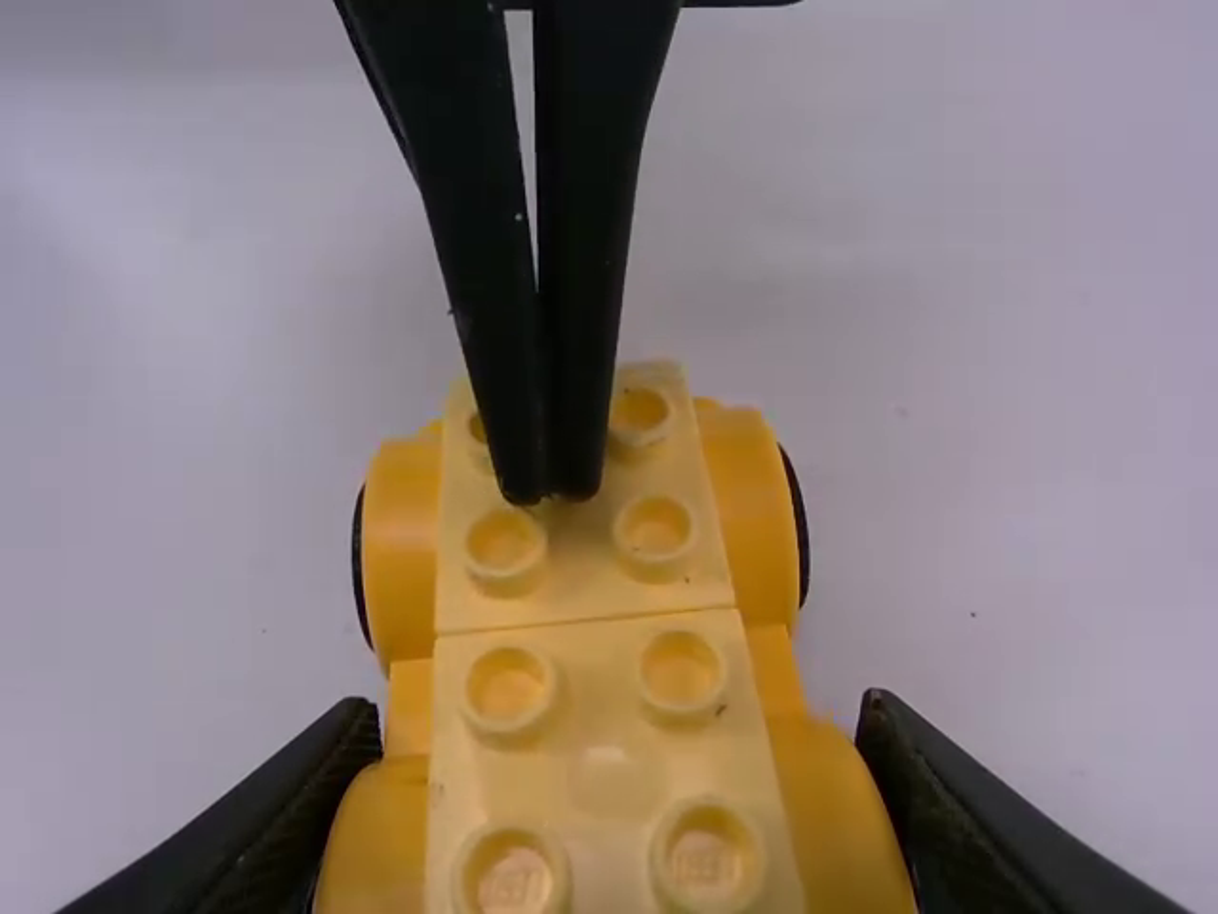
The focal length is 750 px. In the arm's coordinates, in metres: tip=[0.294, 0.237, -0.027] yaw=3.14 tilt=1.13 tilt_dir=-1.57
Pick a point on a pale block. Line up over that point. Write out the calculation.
Pale block: pixel (581, 568)
Where the gripper would land: (616, 739)
Offset right in the image: about -0.003 m
Offset up in the image: about 0.009 m
Image right, in the arm's axes = (cos(yaw), sin(yaw)) = (cos(3.14), sin(3.14)) = (-1.000, 0.002)
Image up, in the arm's axes = (-sin(yaw), cos(yaw)) = (-0.002, -1.000)
Move = offset right * image right + offset up * image up = -0.003 * (-1.000, 0.002) + 0.009 * (-0.002, -1.000) = (0.003, -0.009) m
Goal = tip + move = (0.294, 0.237) + (0.003, -0.009) = (0.297, 0.228) m
Distance to move = sqrt(0.003^2 + (-0.009)^2) = 0.009 m
Lined up to begin with (within 0.02 m)? 0.009 < 0.02, so yes
